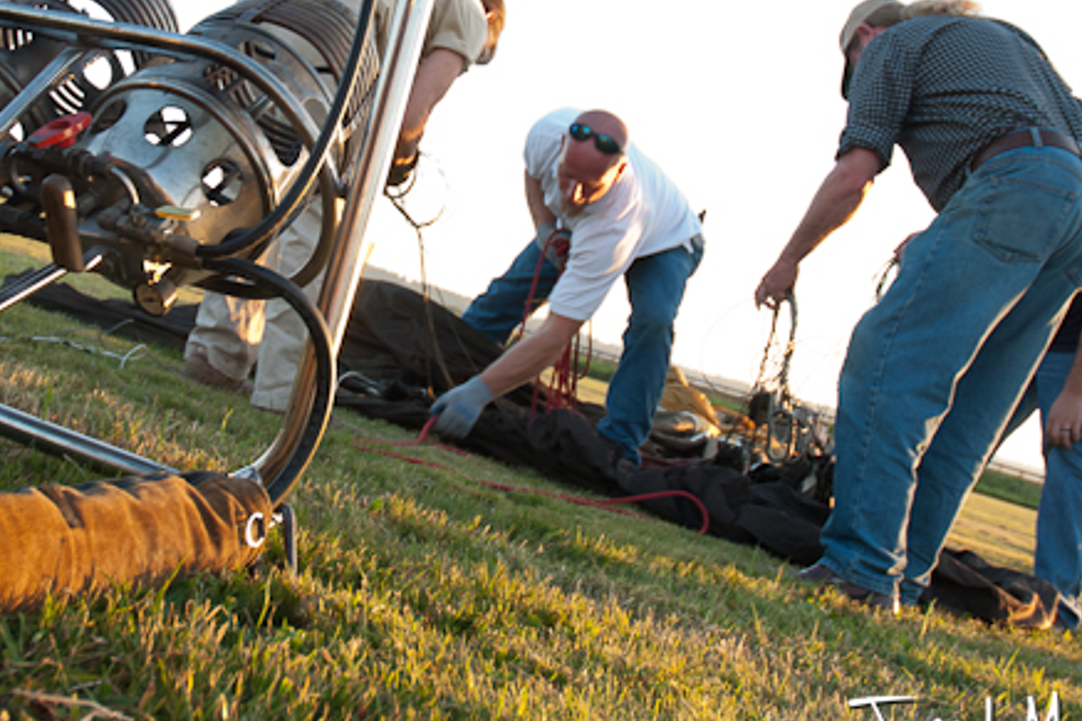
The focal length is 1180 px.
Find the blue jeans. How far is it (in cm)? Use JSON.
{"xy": [956, 350], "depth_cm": 272.2}
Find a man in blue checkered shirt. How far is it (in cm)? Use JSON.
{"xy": [949, 271], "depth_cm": 273.7}
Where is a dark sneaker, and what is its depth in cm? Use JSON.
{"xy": [848, 588], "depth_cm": 274.8}
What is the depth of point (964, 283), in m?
2.718
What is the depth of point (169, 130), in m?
1.639
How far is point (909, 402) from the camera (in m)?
2.748
